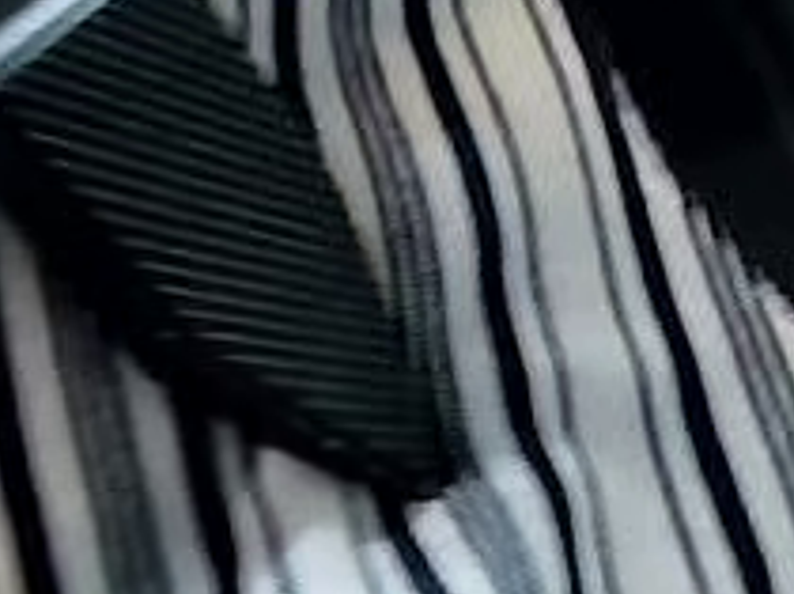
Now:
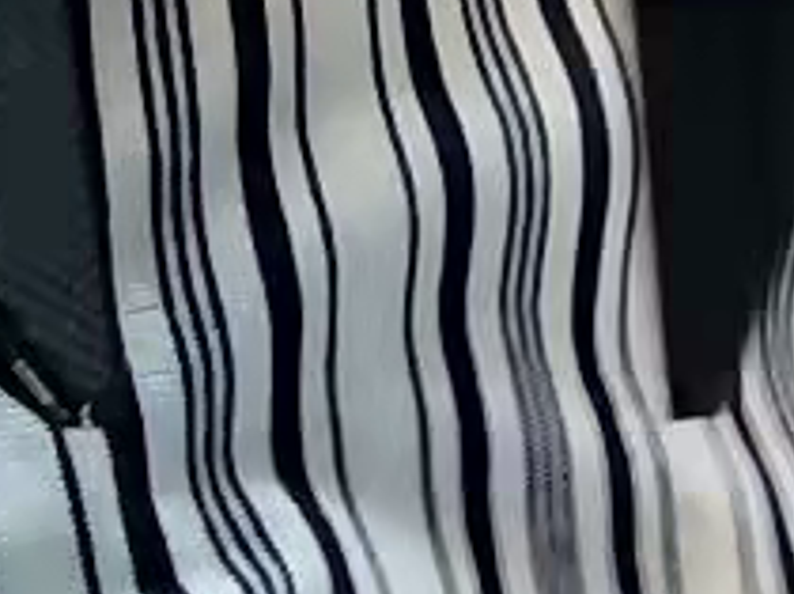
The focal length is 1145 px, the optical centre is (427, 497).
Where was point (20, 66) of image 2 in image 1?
moved
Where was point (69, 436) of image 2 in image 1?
moved
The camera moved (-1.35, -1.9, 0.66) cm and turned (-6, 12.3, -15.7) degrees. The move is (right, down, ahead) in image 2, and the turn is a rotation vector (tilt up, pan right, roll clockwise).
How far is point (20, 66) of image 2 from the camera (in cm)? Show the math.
Same point in image 1: it moved, so can't triangulate
Depth ≈ 8.1 cm
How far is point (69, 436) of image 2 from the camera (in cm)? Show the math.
Same point in image 1: it moved, so can't triangulate
Depth ≈ 9.9 cm
